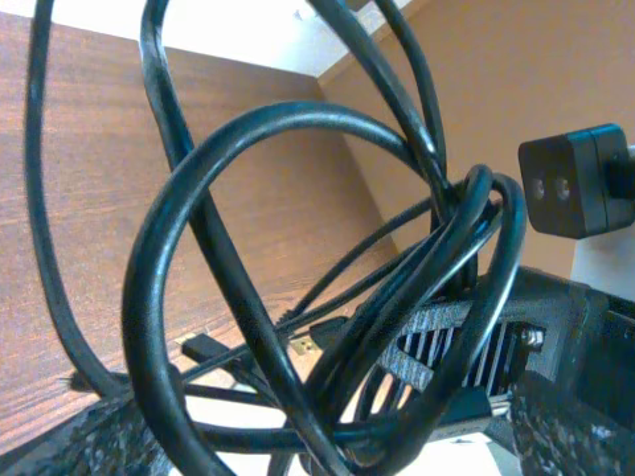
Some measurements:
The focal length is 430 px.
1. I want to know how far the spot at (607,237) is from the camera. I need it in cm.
16.9 centimetres
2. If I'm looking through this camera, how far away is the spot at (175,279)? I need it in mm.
515 millimetres
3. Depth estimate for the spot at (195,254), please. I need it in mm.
548 millimetres
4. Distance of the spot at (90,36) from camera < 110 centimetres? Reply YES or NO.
YES
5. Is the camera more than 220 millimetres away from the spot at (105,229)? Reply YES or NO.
YES
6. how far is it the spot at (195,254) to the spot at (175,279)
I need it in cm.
4.5 centimetres
